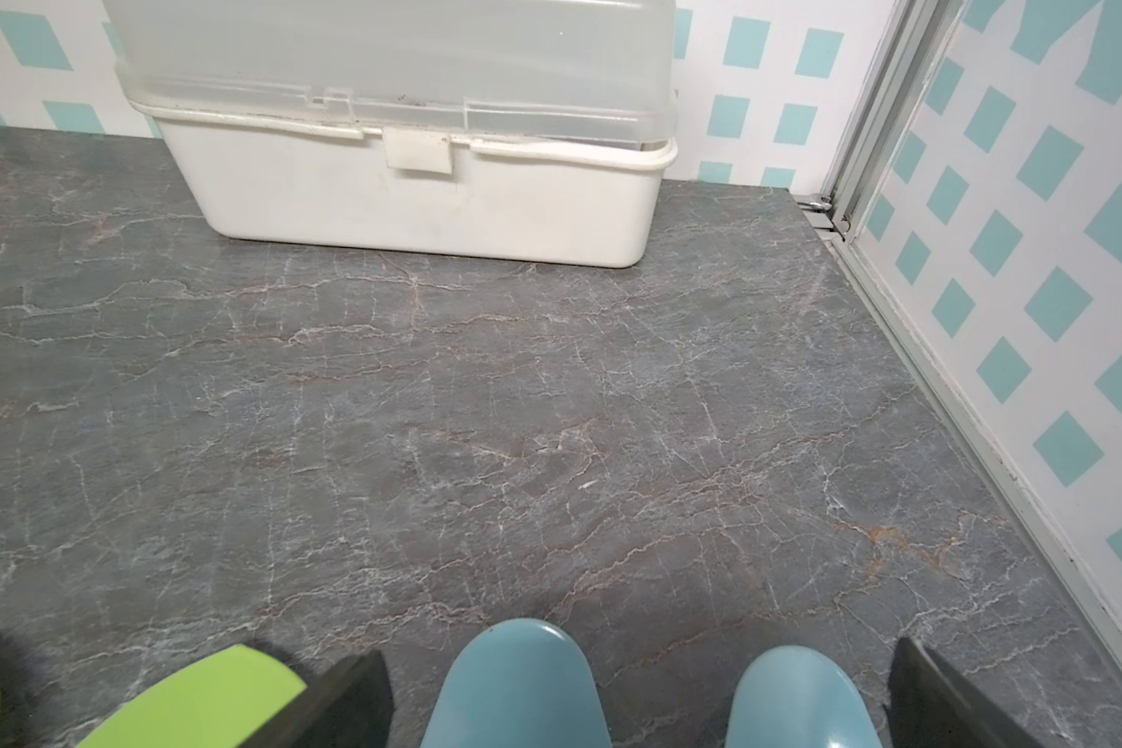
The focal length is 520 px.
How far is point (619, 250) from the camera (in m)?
0.320
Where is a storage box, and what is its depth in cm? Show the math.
Position in the image: (410, 100)
Edges: (139, 108), (673, 108)
Apparent span = 673 − 139 = 534 px
Real span ≈ 25.5 cm
Depth = focal length × real span ÷ apparent span = 520 × 25.5 ÷ 534 = 24.8 cm
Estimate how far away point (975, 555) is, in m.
0.231
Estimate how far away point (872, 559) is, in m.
0.222
